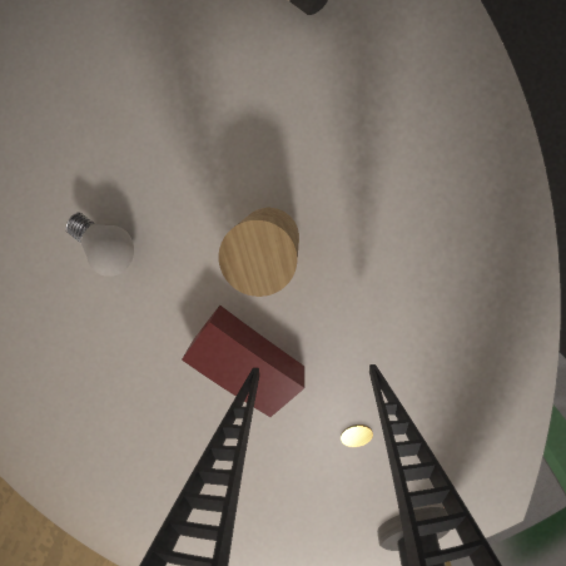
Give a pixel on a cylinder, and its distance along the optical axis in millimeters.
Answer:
[261, 252], 118 millimeters

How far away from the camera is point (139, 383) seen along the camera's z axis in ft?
0.654

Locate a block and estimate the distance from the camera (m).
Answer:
[242, 352], 0.158 m

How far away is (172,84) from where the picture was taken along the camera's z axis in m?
0.130

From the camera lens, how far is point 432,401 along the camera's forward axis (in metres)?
0.189

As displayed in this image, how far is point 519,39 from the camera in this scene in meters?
0.288

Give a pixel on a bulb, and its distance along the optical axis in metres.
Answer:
(102, 244), 0.137 metres

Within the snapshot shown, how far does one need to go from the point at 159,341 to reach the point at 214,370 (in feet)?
0.156

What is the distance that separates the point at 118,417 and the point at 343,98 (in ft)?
0.900

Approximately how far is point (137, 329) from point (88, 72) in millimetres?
164

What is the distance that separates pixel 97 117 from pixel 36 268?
0.371ft

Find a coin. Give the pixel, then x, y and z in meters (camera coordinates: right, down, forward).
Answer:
(357, 435), at (0.053, 0.110, 0.201)

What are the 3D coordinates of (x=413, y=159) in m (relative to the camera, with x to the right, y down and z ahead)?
(0.064, -0.063, 0.136)

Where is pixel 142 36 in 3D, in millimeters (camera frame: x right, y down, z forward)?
(-79, -135, 120)

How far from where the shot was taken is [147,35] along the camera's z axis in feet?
0.392

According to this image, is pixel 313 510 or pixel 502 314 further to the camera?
pixel 313 510

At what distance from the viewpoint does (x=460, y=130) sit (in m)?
0.128

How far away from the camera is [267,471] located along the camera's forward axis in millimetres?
226

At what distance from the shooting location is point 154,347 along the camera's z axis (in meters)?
0.186
